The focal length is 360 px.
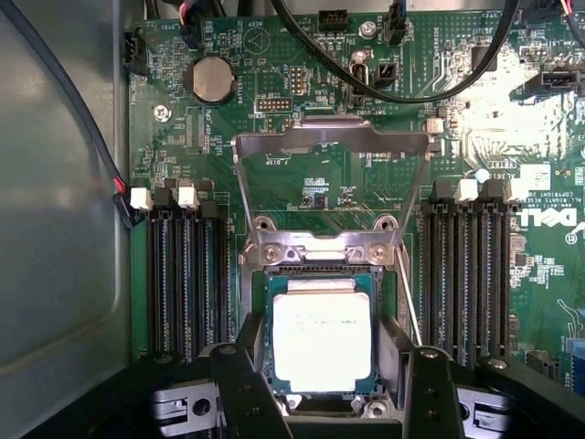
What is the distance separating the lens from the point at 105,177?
154 millimetres

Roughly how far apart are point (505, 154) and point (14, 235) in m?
0.189

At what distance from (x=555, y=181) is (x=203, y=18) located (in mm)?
176

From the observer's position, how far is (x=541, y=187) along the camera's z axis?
15.9 centimetres

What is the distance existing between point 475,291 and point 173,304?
5.37 inches

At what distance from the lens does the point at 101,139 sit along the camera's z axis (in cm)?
14.5

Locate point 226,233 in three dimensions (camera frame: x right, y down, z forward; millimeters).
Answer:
(-30, 5, 165)

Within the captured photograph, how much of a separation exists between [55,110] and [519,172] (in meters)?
0.188

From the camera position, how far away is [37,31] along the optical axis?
0.378 feet

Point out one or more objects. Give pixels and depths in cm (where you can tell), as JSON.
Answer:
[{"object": "green circuit board", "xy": [302, 155]}, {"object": "cpu", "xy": [323, 340], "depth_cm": 15.2}]

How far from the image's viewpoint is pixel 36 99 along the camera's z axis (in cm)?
11.4

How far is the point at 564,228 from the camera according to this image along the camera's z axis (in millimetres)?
159

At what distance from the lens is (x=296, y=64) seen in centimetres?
16.4

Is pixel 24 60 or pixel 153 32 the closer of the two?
pixel 24 60

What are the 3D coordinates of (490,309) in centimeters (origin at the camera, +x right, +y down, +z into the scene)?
(8.8, 3.8, 15.8)

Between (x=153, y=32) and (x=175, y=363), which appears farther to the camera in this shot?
(x=153, y=32)

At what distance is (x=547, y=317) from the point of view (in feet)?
0.525

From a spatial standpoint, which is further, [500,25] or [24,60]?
[500,25]
